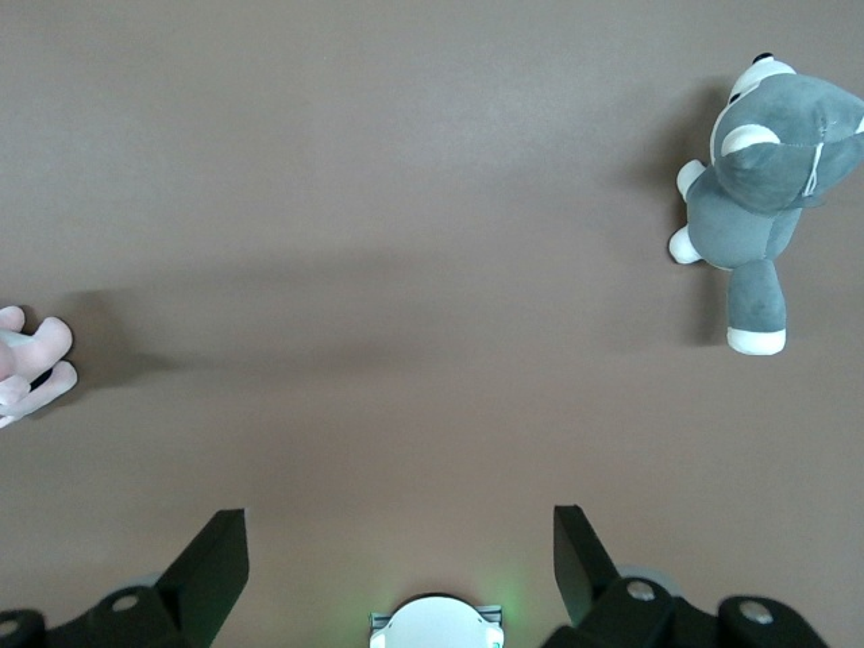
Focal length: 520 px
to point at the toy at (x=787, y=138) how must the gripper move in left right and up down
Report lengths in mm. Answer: 298 mm to the right and 181 mm up.
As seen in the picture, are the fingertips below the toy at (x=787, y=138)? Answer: Yes.
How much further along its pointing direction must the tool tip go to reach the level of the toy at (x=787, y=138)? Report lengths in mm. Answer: Looks like 274 mm.
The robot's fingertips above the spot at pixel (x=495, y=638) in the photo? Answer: Yes.
